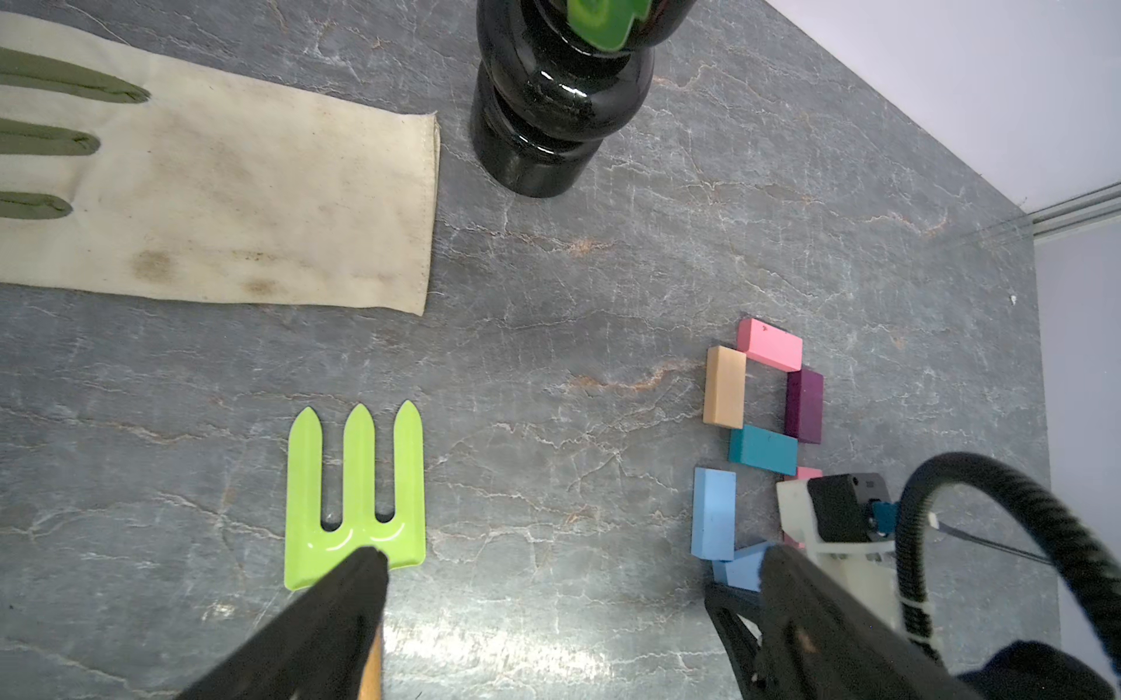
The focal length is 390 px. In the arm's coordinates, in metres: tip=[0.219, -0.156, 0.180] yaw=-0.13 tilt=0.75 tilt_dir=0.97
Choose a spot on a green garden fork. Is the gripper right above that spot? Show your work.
Green garden fork: at (355, 496)
Spot straight below the gripper: (459, 480)
Error right in the image ≈ -0.058 m
Error up in the image ≈ -0.006 m
Image right, in the arm's axes = (cos(yaw), sin(yaw)) = (cos(-0.13), sin(-0.13)) = (0.992, -0.130)
Image up, in the arm's axes = (-sin(yaw), cos(yaw)) = (0.130, 0.992)
Move = error right · image right + error up · image up = -0.058 · (0.992, -0.130) + (-0.006) · (0.130, 0.992) = (-0.058, 0.002) m
Goal = tip + move = (0.219, -0.156) + (-0.058, 0.002) = (0.161, -0.154) m
Distance to move = √((-0.058)² + 0.002²) = 0.058 m
Lined up (within 0.02 m)? 0.058 ≥ 0.02, so no
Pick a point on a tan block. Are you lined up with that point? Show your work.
Tan block: at (724, 385)
Spot straight below the gripper: (459, 480)
Error right in the image ≈ 0.204 m
Error up in the image ≈ 0.060 m
Image right, in the arm's axes = (cos(yaw), sin(yaw)) = (cos(-0.13), sin(-0.13)) = (0.992, -0.130)
Image up, in the arm's axes = (-sin(yaw), cos(yaw)) = (0.130, 0.992)
Move = error right · image right + error up · image up = 0.204 · (0.992, -0.130) + 0.060 · (0.130, 0.992) = (0.210, 0.033) m
Goal = tip + move = (0.219, -0.156) + (0.210, 0.033) = (0.429, -0.123) m
Distance to move = √(0.210² + 0.033²) = 0.213 m
Lined up (within 0.02 m)? 0.213 ≥ 0.02, so no
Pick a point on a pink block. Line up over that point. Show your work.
Pink block: at (771, 345)
Spot straight below the gripper: (459, 480)
Error right in the image ≈ 0.258 m
Error up in the image ≈ 0.095 m
Image right, in the arm's axes = (cos(yaw), sin(yaw)) = (cos(-0.13), sin(-0.13)) = (0.992, -0.130)
Image up, in the arm's axes = (-sin(yaw), cos(yaw)) = (0.130, 0.992)
Move = error right · image right + error up · image up = 0.258 · (0.992, -0.130) + 0.095 · (0.130, 0.992) = (0.268, 0.061) m
Goal = tip + move = (0.219, -0.156) + (0.268, 0.061) = (0.487, -0.095) m
Distance to move = √(0.268² + 0.061²) = 0.275 m
Lined up before moving (within 0.02 m)? 0.275 ≥ 0.02, so no
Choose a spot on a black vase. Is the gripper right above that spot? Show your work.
Black vase: at (558, 102)
Spot straight below the gripper: (459, 480)
Error right in the image ≈ 0.030 m
Error up in the image ≈ 0.190 m
Image right, in the arm's axes = (cos(yaw), sin(yaw)) = (cos(-0.13), sin(-0.13)) = (0.992, -0.130)
Image up, in the arm's axes = (-sin(yaw), cos(yaw)) = (0.130, 0.992)
Move = error right · image right + error up · image up = 0.030 · (0.992, -0.130) + 0.190 · (0.130, 0.992) = (0.054, 0.185) m
Goal = tip + move = (0.219, -0.156) + (0.054, 0.185) = (0.273, 0.029) m
Distance to move = √(0.054² + 0.185²) = 0.193 m
Lined up (within 0.02 m)? 0.193 ≥ 0.02, so no
